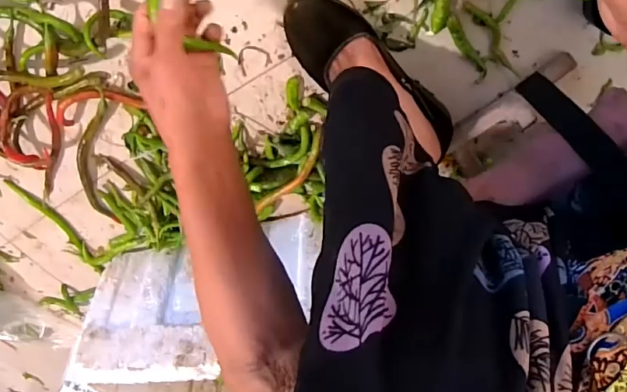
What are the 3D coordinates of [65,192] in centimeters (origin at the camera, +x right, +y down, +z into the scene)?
(-38.7, 0.9, 67.6)

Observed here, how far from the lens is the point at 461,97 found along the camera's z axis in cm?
53.0

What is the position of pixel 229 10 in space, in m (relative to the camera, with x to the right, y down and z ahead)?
(-0.092, -0.193, 0.474)

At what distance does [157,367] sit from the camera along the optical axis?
1.889 ft

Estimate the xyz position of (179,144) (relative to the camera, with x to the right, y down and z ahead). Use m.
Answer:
(-0.100, -0.036, 0.345)

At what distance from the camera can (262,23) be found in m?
0.486

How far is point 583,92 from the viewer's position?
1.677ft

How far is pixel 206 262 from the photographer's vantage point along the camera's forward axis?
372 millimetres

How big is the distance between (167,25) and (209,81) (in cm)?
5.6

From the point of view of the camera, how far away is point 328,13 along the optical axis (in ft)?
1.485

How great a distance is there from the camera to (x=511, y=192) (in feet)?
1.471

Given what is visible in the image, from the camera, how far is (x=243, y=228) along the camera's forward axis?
0.378m

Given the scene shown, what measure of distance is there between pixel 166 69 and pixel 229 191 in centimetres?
10.7

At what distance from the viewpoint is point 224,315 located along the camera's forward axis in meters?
0.376
